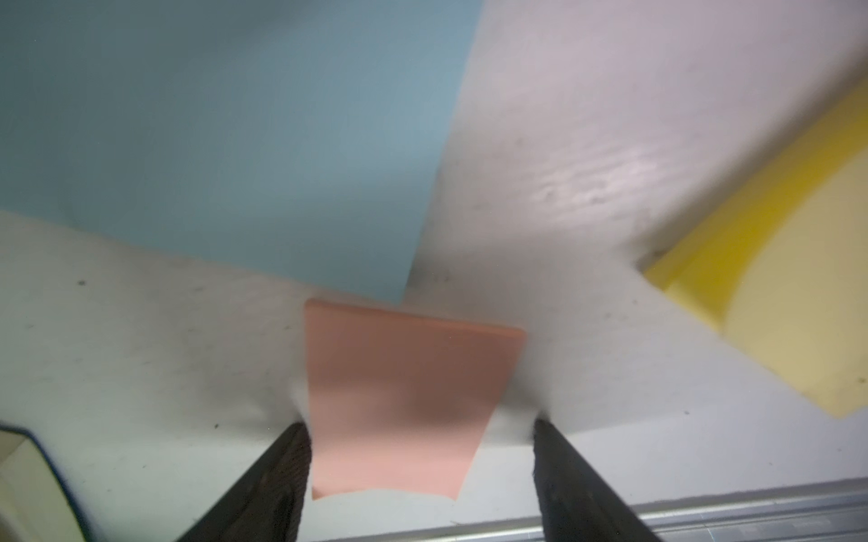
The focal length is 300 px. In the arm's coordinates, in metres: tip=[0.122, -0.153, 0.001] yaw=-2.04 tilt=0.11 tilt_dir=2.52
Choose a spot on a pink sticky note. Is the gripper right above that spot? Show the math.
Pink sticky note: at (408, 379)
Spot straight below the gripper: (429, 439)
Offset right in the picture ≈ -0.005 m
Offset up in the picture ≈ 0.034 m
Picture right, in the arm's axes = (cos(yaw), sin(yaw)) = (cos(-2.04), sin(-2.04)) = (-0.452, -0.892)
Picture up, in the arm's axes = (-sin(yaw), cos(yaw)) = (0.892, -0.452)
Move = offset right × picture right + offset up × picture up = -0.005 × (-0.452, -0.892) + 0.034 × (0.892, -0.452) = (0.033, -0.011) m
Target = tip + move = (0.122, -0.153) + (0.033, -0.011) = (0.155, -0.164) m
Length of the move = √(0.033² + (-0.011)²) = 0.035 m
Lined up (within 0.02 m)? 0.035 ≥ 0.02, so no
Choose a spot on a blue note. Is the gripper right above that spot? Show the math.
Blue note: at (236, 132)
Spot straight below the gripper: (429, 439)
Offset right in the picture ≈ -0.028 m
Offset up in the picture ≈ 0.086 m
Picture right, in the arm's axes = (cos(yaw), sin(yaw)) = (cos(-2.04), sin(-2.04)) = (-0.452, -0.892)
Picture up, in the arm's axes = (-sin(yaw), cos(yaw)) = (0.892, -0.452)
Move = offset right × picture right + offset up × picture up = -0.028 × (-0.452, -0.892) + 0.086 × (0.892, -0.452) = (0.089, -0.014) m
Target = tip + move = (0.122, -0.153) + (0.089, -0.014) = (0.211, -0.167) m
Length of the move = √(0.089² + (-0.014)²) = 0.090 m
Lined up (within 0.02 m)? 0.090 ≥ 0.02, so no
